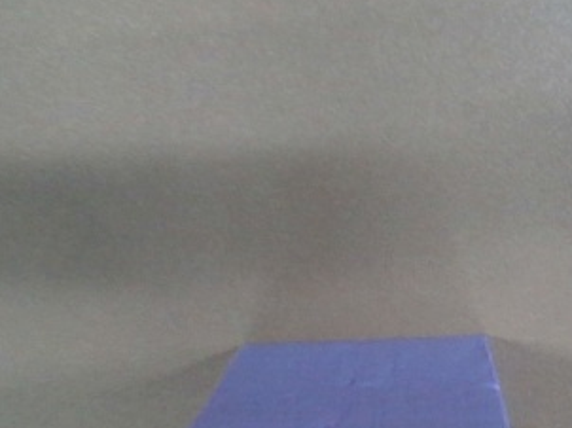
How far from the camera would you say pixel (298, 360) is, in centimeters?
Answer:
Estimated at 16.5 cm.
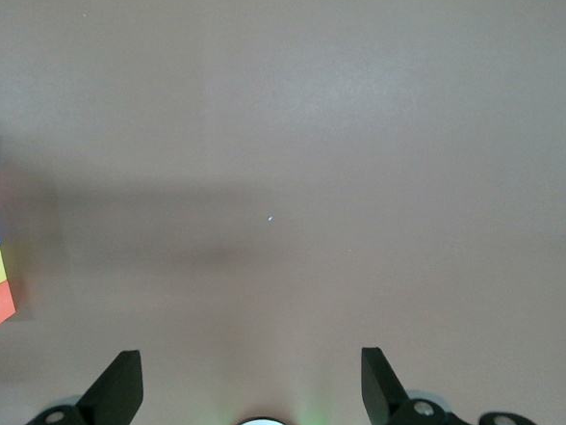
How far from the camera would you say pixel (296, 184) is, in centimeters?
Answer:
Estimated at 60.7 cm.
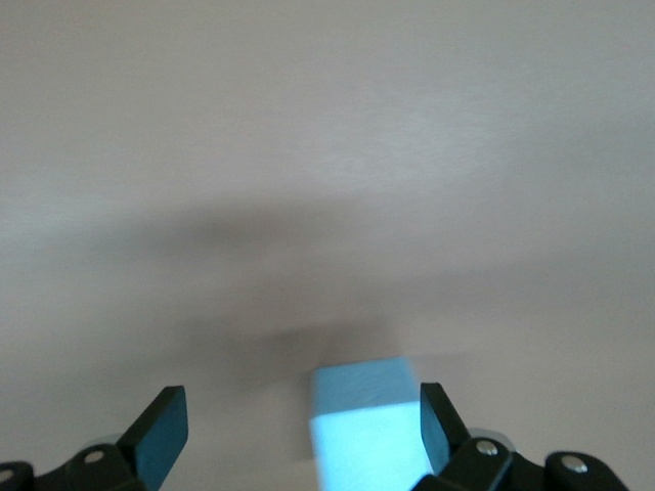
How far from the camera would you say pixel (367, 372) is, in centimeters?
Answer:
Estimated at 25.0 cm.
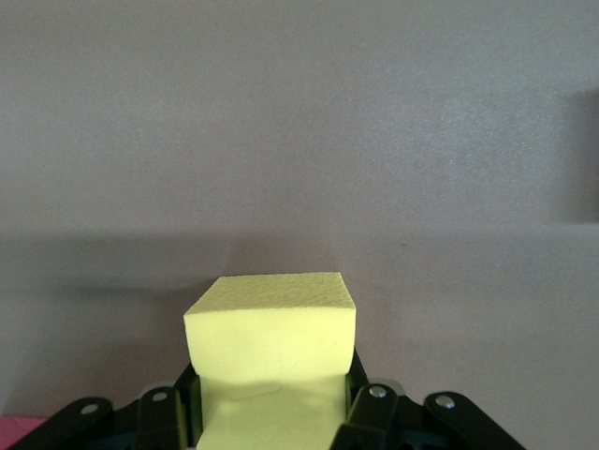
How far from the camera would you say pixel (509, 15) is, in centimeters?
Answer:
Estimated at 16.9 cm.
